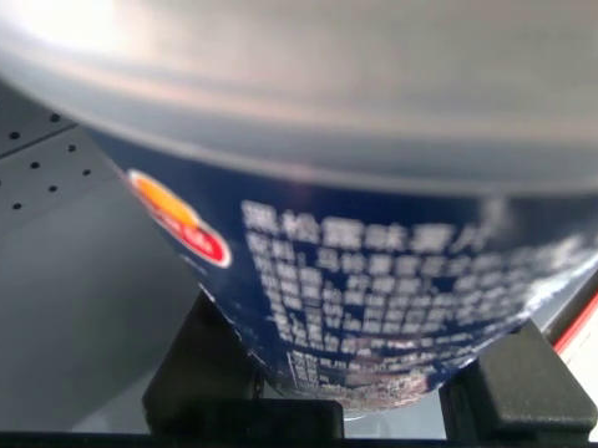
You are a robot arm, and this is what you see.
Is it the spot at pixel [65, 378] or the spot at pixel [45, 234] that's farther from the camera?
the spot at pixel [45, 234]

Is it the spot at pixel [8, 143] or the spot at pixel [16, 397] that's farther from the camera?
the spot at pixel [8, 143]

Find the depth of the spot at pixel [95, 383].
8.8 inches

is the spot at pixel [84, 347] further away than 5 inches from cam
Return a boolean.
true

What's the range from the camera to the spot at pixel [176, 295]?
10.1 inches

